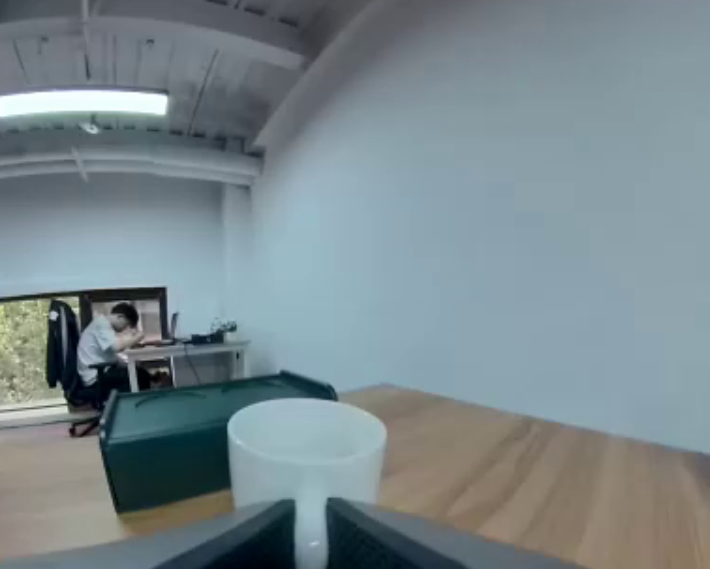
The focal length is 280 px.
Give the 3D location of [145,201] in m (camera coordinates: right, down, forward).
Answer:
(-2.276, -1.058, 2.738)

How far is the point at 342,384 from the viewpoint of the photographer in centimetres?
160.7

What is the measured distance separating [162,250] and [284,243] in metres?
1.719

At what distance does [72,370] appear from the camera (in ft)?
4.945

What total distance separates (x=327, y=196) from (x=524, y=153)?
1.161 meters

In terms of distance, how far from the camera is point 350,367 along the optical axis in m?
1.572

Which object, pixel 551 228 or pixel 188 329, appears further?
pixel 188 329

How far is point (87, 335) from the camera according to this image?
173.2 centimetres

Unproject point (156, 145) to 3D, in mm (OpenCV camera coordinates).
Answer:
(-1669, -1340, 2153)

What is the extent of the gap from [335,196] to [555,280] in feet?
4.206

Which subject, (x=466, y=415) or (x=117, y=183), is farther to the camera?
(x=117, y=183)

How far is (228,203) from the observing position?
292.4 cm

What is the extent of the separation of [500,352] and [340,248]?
104.4cm

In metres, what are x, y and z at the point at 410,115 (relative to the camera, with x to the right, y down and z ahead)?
(0.267, -0.786, 1.304)

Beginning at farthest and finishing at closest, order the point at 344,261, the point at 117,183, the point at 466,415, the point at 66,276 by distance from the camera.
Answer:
1. the point at 117,183
2. the point at 66,276
3. the point at 344,261
4. the point at 466,415

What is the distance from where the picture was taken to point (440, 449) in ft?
0.992

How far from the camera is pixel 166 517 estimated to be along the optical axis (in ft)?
0.482

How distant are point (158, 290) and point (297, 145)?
7.360ft

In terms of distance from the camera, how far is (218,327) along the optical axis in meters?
2.282

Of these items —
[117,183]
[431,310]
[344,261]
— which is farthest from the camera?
[117,183]

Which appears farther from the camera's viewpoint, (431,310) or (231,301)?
(231,301)

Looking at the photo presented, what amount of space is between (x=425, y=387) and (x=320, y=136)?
169.4 centimetres

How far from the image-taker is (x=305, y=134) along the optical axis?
205.4 cm
